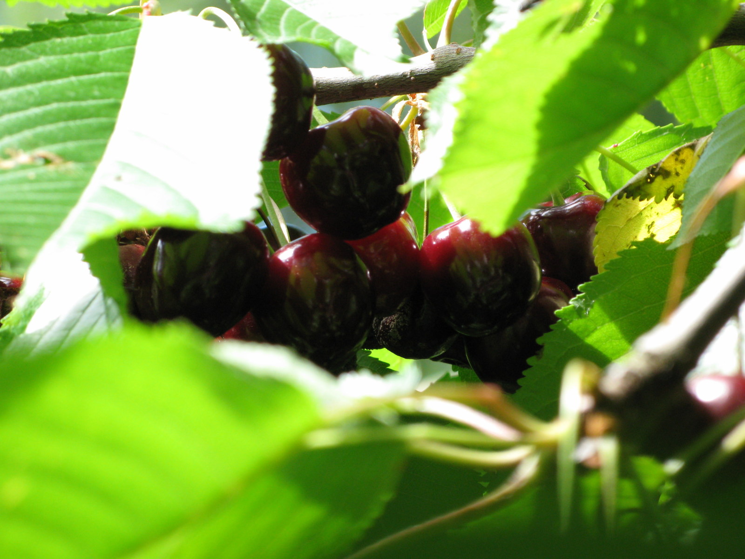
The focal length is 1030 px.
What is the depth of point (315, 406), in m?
0.119
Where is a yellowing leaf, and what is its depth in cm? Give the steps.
Location: (646, 204)
Edges: (596, 264), (709, 136)
Apparent size = √((709 − 596)² + (264 − 136)²) = 171 px
Real size ≈ 3.6 cm
Distance = focal length × real size / apparent size = 1030 × 3.6 / 171 = 21.7 cm
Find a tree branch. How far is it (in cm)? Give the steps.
Location: (394, 81)
Edges: (316, 93), (471, 57)
Apparent size = √((471 − 316)² + (93 − 57)²) = 159 px
Real size ≈ 3.4 cm
Distance = focal length × real size / apparent size = 1030 × 3.4 / 159 = 22.0 cm
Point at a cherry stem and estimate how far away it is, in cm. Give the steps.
Location: (400, 435)
Edges: (305, 437), (512, 443)
Apparent size = √((512 − 305)² + (443 − 437)²) = 207 px
Real size ≈ 2.5 cm
Distance = focal length × real size / apparent size = 1030 × 2.5 / 207 = 12.4 cm
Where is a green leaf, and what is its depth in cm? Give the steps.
Location: (610, 315)
Edges: (515, 400), (722, 235)
Apparent size = √((722 − 515)² + (400 − 235)²) = 265 px
Real size ≈ 5.0 cm
Distance = focal length × real size / apparent size = 1030 × 5.0 / 265 = 19.4 cm
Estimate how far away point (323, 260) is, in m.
0.191
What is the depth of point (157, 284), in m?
0.185
